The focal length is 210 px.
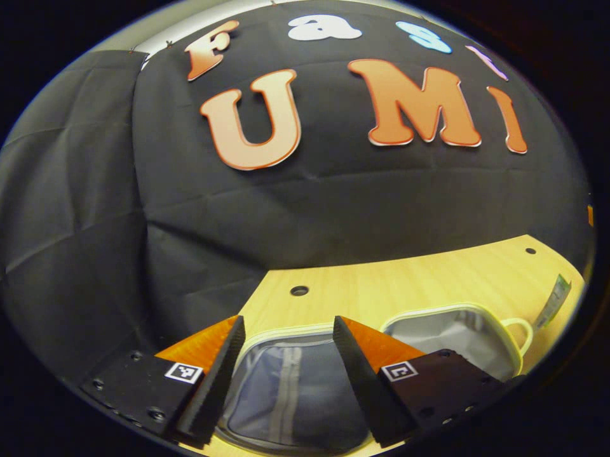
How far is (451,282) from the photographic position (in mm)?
430

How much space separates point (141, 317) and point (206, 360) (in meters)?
0.73

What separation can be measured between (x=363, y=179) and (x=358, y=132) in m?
0.15

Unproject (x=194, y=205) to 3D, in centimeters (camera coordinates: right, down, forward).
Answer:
(-37.3, -8.9, 61.2)

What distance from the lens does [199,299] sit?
67.1cm

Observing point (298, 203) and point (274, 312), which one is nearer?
point (274, 312)

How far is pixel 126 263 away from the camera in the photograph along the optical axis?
0.49 metres

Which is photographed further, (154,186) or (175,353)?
(154,186)

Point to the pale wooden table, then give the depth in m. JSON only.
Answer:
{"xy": [390, 285], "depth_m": 0.498}

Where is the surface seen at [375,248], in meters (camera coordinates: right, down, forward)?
(0.227, 0.072, 0.626)

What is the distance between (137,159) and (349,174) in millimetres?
781

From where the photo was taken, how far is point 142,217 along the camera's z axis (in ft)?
1.92

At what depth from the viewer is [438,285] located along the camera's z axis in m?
0.44

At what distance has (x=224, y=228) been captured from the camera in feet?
2.14

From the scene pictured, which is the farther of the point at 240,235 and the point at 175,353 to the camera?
the point at 240,235

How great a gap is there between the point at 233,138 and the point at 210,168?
13.8 cm

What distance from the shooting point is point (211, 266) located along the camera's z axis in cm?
69.1

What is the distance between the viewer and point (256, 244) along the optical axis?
67.7cm

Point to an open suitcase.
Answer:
(295,394)
